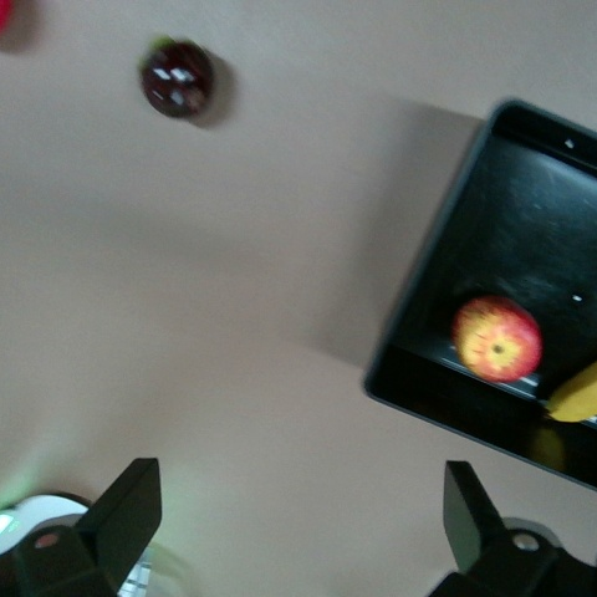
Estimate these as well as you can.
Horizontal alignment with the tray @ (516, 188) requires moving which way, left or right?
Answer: right
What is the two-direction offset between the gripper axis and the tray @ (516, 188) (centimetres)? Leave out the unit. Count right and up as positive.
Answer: 17.0, 14.0
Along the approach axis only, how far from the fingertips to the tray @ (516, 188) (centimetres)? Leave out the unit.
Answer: 26.7
